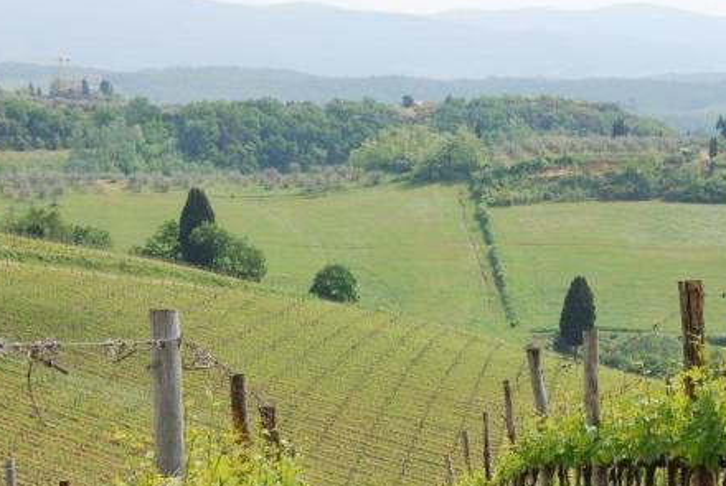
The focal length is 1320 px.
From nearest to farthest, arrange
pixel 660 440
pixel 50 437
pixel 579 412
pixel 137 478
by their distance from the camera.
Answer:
pixel 137 478 → pixel 660 440 → pixel 579 412 → pixel 50 437

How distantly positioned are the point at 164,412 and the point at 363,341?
184 feet

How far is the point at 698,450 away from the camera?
9267 mm

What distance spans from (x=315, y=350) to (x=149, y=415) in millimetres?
15233

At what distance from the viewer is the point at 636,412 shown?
11096 mm

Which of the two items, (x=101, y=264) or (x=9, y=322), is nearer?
(x=9, y=322)

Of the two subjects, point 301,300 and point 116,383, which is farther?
point 301,300

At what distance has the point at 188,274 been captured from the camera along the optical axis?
231 ft

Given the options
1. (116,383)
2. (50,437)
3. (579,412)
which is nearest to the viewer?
(579,412)

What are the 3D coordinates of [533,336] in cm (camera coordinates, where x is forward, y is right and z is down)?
(7899, 1030, 568)

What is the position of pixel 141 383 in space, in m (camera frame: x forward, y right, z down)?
(51.65, -8.59, 5.45)

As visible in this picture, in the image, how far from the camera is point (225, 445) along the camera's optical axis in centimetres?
869

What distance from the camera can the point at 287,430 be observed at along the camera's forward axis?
48.7m

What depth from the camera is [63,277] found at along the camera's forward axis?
62794 mm

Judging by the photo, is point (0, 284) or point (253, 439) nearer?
point (253, 439)

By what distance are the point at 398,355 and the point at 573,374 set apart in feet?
44.6

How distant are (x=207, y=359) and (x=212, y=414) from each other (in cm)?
103

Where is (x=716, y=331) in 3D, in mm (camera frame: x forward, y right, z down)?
(71660, 19524, 4918)

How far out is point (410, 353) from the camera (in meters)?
62.8

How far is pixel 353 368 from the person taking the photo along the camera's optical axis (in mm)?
58463

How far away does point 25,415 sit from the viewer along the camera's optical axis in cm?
4264

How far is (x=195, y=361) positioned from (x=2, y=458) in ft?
98.9

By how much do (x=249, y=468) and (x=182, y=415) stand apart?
2.90 meters
